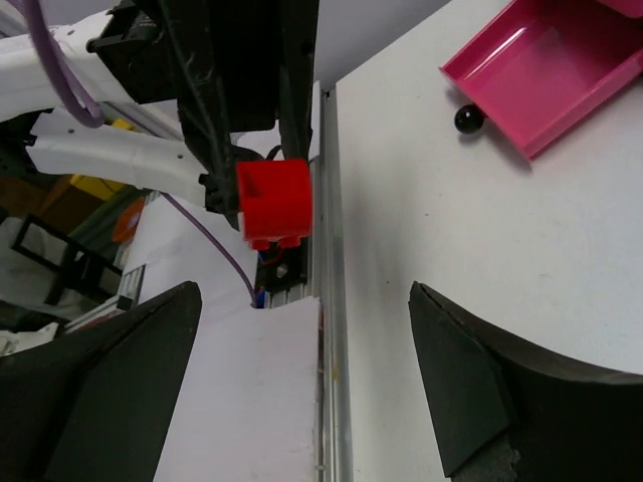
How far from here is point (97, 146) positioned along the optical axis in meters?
0.44

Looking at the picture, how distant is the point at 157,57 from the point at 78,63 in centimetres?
7.7

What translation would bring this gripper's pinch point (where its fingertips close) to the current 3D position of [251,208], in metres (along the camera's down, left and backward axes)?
(-0.034, 0.025, -0.028)

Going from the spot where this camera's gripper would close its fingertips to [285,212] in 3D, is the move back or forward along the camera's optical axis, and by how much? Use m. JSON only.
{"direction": "forward", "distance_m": 0.032}

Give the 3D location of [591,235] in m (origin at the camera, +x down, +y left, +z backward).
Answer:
(-0.009, -0.217, -0.314)

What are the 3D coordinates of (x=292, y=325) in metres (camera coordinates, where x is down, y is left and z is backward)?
(0.098, 0.036, -0.490)

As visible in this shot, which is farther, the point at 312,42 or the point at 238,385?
the point at 238,385

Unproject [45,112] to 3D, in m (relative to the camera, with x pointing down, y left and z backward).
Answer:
(-0.149, 0.307, -0.433)

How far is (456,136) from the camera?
45.0 centimetres

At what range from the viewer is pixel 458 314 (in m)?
0.11

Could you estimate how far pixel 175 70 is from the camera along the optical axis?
0.21m

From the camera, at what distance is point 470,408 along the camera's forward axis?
0.299 ft

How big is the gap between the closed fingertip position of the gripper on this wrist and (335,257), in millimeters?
348

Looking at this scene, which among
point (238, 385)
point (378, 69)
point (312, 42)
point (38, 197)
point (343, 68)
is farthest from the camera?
point (38, 197)

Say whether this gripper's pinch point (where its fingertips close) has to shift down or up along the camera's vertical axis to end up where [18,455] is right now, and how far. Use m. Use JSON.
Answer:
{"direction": "down", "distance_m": 0.017}

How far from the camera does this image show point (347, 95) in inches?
25.23

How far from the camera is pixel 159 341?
0.11 meters

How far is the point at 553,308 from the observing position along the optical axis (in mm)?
309

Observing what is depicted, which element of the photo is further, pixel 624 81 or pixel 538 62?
pixel 538 62

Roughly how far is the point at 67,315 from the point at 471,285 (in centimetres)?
244.3

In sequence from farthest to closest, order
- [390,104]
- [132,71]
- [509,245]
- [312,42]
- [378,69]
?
[378,69]
[390,104]
[509,245]
[132,71]
[312,42]

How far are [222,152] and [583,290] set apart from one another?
0.930ft

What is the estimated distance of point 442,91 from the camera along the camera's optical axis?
49.7 cm

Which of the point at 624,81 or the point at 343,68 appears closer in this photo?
the point at 624,81

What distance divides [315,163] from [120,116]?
1.319ft

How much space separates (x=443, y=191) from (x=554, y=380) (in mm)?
390

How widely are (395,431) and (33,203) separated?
467.6cm
